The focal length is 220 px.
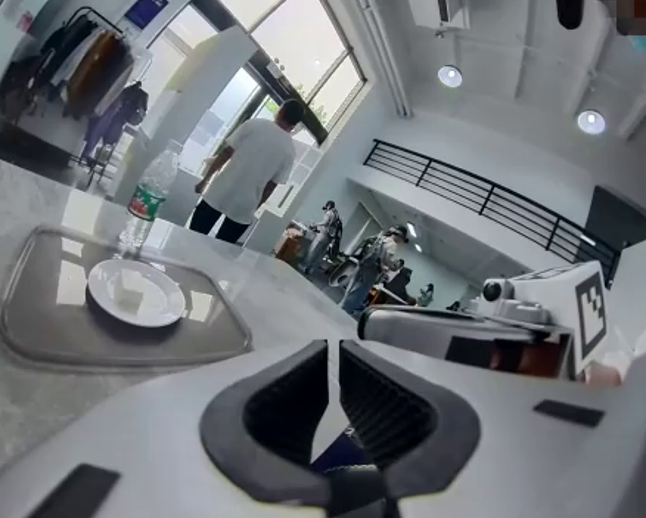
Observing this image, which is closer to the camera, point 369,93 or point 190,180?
point 190,180

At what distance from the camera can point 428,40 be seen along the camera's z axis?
3.203 metres

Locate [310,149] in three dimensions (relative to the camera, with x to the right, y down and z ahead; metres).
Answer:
(-0.195, -1.615, 3.026)

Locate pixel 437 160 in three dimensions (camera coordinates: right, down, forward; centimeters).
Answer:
(265.0, -222.0, 440.7)

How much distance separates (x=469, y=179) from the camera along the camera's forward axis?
159.65 inches

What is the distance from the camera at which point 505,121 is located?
12.023 ft

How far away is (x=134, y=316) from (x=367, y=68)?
5.737 metres

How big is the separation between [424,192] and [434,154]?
1.190 m

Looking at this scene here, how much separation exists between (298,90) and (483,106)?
4.541 meters

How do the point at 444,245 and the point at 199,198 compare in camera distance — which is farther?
the point at 444,245

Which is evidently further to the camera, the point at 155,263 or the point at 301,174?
the point at 301,174

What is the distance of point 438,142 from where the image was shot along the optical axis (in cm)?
446.6

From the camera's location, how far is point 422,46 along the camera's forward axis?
3441 millimetres

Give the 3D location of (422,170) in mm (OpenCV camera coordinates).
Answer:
(2330, -2016, 4597)

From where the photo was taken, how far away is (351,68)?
3.845m

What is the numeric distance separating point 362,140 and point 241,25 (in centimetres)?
364.3

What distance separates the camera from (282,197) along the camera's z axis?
3.178m

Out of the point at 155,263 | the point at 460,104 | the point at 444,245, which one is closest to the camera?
the point at 155,263

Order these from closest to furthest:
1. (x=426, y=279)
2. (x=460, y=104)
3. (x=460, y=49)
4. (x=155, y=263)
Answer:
1. (x=155, y=263)
2. (x=460, y=49)
3. (x=460, y=104)
4. (x=426, y=279)

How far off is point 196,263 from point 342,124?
4.772 metres

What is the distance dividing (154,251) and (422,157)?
18.113 ft

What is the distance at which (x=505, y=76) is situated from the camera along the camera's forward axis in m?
2.942

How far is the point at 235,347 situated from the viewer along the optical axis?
0.357m
